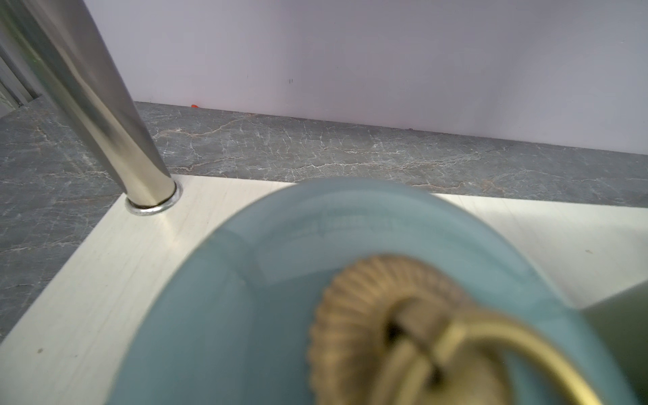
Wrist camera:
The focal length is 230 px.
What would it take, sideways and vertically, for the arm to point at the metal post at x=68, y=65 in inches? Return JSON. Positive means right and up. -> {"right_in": -3.9, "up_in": 3.6}
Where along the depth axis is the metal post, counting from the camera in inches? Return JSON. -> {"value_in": 3.4}
